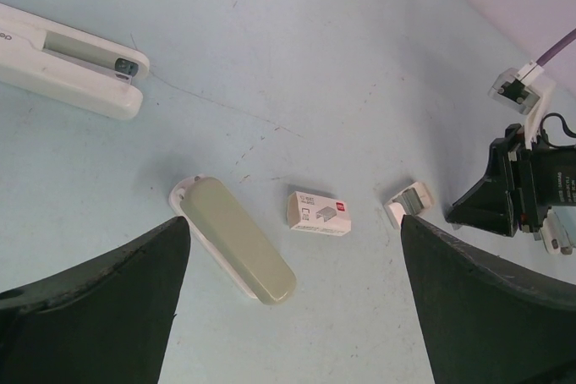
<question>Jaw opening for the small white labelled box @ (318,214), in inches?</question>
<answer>approximately 1.3in</answer>
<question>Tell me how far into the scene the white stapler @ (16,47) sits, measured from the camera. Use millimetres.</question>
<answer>approximately 211mm</answer>
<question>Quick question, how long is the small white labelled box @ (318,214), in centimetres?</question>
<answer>approximately 5.8cm</answer>
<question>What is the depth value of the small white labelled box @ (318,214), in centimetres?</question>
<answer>approximately 30.9cm</answer>
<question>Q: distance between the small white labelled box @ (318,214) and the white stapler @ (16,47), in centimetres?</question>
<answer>approximately 23.3cm</answer>
